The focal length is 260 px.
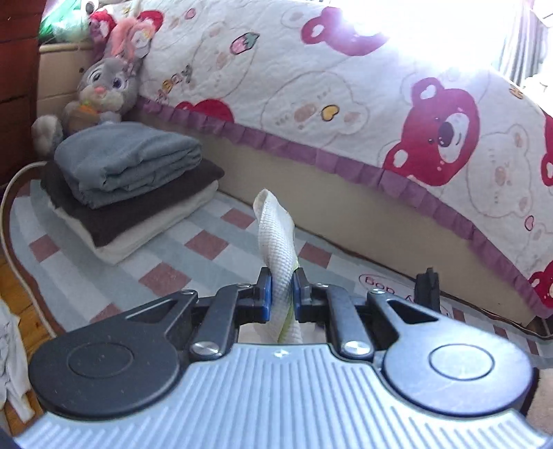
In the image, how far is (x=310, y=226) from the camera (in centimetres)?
65.8

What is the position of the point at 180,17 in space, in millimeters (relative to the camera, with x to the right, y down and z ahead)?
(-311, -625, 584)

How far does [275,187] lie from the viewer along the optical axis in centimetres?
65.0

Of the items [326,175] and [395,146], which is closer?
[395,146]

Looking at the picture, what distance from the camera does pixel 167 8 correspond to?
1.949 feet

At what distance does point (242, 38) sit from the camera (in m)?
0.54

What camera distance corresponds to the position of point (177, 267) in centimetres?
43.9

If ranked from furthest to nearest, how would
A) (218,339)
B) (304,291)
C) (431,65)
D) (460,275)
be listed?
(460,275)
(431,65)
(304,291)
(218,339)

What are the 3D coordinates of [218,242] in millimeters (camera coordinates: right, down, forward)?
(-127, 56, 532)

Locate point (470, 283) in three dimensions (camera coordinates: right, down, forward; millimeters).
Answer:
(519, 182, 537)

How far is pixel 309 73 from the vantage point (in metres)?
0.51

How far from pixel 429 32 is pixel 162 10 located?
820 mm

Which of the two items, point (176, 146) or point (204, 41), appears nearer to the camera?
point (176, 146)

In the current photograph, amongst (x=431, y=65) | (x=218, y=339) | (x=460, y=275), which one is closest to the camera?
(x=218, y=339)

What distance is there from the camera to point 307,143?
56.7cm

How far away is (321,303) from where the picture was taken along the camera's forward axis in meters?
0.10

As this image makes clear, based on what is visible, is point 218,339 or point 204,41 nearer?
point 218,339

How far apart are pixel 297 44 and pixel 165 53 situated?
40.4cm

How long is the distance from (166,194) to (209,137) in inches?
10.97

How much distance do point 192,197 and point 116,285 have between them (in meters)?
0.26

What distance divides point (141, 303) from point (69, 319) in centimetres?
13.0

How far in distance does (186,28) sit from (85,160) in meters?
0.55

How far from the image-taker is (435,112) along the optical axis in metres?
0.44
